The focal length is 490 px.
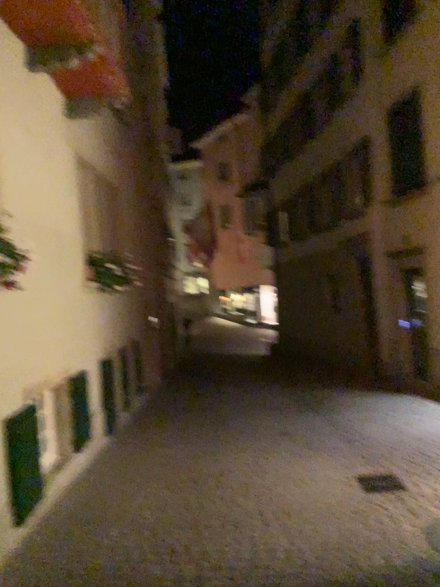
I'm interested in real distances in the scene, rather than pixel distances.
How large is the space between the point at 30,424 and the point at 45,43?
3.20 m

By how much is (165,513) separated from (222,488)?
2.49 feet

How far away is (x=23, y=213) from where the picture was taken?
157 inches

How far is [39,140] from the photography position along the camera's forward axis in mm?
4352

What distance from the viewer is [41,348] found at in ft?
14.1

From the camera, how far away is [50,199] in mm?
4531

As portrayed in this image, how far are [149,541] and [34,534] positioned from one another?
3.21 feet

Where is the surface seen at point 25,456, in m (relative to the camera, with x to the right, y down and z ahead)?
(-1.45, 1.26, 3.66)

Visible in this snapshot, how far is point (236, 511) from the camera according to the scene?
4.24 m

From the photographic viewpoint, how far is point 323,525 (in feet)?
12.8

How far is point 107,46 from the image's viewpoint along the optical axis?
450cm

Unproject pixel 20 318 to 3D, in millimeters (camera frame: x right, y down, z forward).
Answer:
(-1543, 246, 3814)

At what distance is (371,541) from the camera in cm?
359

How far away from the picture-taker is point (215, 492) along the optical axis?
4.71m

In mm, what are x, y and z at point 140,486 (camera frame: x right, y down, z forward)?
(-807, 2027, 4996)
